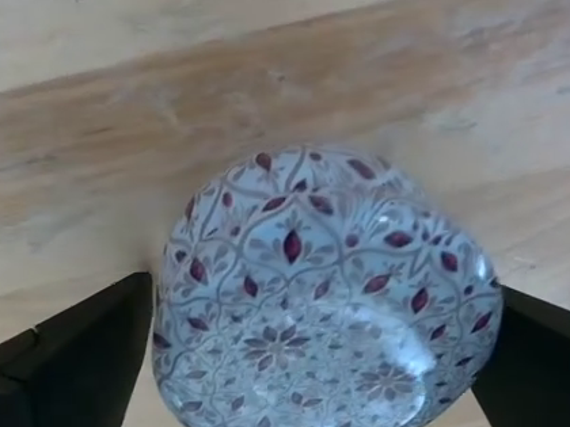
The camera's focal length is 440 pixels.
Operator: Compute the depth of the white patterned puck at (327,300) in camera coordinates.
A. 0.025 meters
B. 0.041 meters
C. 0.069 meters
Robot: C
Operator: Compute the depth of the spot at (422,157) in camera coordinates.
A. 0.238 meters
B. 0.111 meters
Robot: B
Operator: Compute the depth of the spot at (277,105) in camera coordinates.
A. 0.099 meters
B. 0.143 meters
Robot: A
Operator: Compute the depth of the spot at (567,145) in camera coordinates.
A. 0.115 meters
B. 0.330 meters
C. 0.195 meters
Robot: A
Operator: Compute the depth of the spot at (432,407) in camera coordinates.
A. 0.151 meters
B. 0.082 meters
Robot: B
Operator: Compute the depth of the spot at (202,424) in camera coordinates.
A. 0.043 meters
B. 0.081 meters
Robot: B
